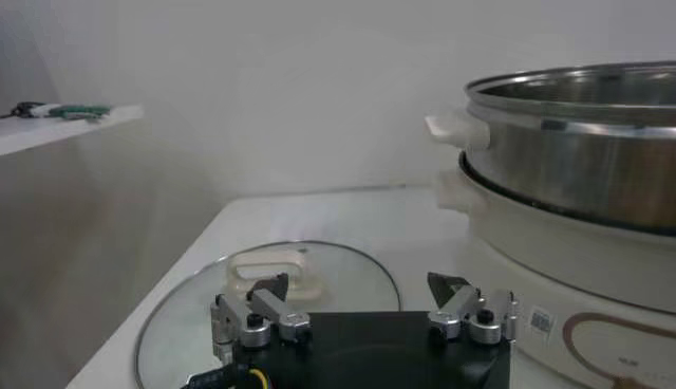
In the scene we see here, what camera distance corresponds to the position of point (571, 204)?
0.729ft

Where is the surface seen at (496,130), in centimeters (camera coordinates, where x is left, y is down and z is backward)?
(-11.8, -5.1, -26.2)

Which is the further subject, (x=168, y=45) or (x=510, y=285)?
(x=168, y=45)

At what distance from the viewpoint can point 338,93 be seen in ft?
2.074

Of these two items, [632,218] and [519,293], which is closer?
[632,218]

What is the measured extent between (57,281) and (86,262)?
0.336ft

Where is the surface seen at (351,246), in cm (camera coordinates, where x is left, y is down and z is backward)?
(-1.4, 7.1, -50.5)

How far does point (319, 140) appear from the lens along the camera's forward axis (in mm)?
668

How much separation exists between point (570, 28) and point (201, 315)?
27.82 inches

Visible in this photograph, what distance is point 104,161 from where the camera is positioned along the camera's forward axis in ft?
2.294

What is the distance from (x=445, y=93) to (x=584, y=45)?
240 mm

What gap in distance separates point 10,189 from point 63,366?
52.4 centimetres

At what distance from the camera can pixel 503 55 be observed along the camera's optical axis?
59.5cm

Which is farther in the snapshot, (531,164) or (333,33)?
(333,33)

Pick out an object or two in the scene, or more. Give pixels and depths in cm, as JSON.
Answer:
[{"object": "cover", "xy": [190, 326], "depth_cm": 37.9}]

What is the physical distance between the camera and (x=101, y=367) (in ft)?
1.101

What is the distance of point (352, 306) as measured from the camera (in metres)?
0.386

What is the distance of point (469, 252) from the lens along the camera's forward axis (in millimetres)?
344
